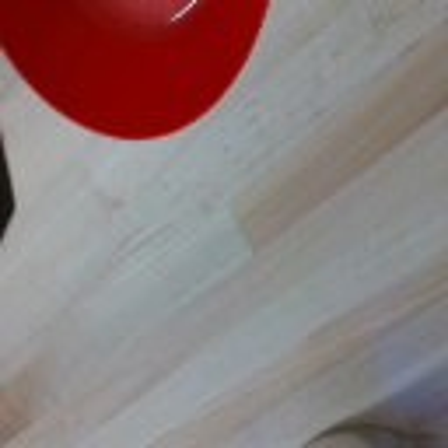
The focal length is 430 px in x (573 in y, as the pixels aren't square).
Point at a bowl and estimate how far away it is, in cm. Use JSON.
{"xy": [138, 57], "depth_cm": 20.4}
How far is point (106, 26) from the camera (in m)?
0.206
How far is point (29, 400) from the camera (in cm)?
31.9
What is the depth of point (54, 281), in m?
0.273
